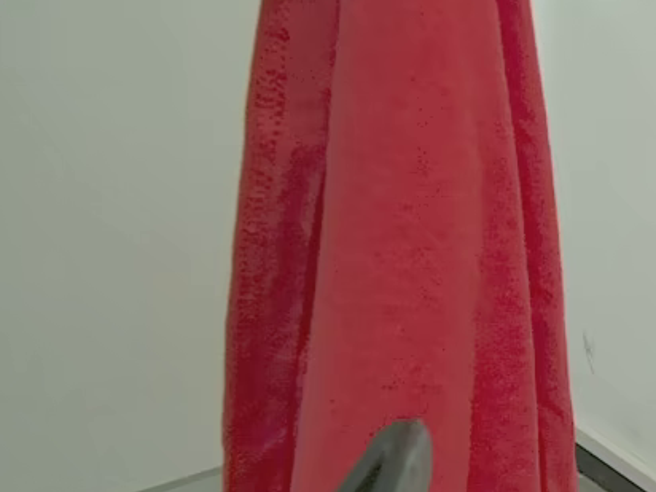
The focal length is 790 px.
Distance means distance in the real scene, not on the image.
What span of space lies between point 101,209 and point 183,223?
6.8cm

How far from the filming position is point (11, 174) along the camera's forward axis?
2.477 feet

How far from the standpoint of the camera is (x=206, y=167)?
2.626 feet

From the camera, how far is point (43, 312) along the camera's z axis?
78.4 cm

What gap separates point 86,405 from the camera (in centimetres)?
80.6

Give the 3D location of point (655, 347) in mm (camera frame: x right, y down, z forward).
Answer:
(380, 112, 881)

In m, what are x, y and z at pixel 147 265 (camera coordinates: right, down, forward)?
(-0.157, 0.021, 0.808)

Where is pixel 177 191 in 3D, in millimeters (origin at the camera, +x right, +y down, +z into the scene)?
(-128, -45, 807)

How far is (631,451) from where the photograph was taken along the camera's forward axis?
94.9 centimetres

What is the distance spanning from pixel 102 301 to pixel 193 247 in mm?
92

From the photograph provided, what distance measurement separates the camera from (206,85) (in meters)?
0.79

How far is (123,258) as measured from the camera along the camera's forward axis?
31.44 inches

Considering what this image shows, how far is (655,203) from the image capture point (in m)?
0.86

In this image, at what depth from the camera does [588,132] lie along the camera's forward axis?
955mm
